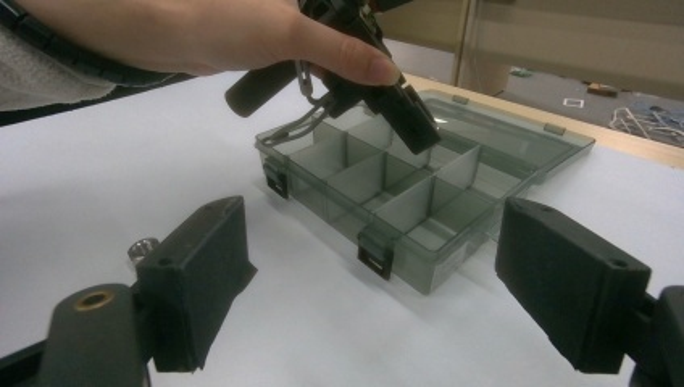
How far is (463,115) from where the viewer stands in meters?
0.414

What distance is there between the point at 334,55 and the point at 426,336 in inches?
6.45

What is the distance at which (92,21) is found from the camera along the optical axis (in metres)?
0.177

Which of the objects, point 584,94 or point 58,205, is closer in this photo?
point 58,205

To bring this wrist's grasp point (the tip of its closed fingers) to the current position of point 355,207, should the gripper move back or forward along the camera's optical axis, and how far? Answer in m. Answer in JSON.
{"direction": "forward", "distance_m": 0.114}

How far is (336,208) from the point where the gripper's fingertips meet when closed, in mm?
139

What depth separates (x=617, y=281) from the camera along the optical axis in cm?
6.6

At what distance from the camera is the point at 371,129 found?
33.5cm

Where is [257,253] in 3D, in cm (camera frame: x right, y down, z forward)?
(-6.1, 4.4, 25.4)

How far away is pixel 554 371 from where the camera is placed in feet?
0.589

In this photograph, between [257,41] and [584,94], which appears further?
[584,94]

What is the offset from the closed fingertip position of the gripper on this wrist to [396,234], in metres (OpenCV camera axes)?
(0.023, 0.018, 0.095)

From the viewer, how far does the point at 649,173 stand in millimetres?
318

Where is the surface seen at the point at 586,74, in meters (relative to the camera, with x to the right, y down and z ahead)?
(0.986, -0.479, 1.402)

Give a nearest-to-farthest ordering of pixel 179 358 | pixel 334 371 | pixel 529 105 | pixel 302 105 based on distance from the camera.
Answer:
pixel 179 358 → pixel 334 371 → pixel 302 105 → pixel 529 105

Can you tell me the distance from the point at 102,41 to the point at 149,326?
186mm

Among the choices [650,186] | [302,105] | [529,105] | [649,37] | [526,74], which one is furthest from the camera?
[526,74]

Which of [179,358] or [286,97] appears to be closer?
[179,358]

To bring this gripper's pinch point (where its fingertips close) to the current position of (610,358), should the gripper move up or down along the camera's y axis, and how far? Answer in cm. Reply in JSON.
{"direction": "down", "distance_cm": 2.7}

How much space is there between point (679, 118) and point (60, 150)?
8.146 ft

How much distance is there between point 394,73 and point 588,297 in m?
0.157

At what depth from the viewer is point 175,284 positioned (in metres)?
0.062

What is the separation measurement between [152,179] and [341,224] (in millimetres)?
200

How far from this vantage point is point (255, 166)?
13.68 inches

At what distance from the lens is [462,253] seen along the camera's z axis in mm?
222

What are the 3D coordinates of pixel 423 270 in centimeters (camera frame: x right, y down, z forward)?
(4.8, 4.5, 20.5)

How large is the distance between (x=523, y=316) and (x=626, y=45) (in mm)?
1550
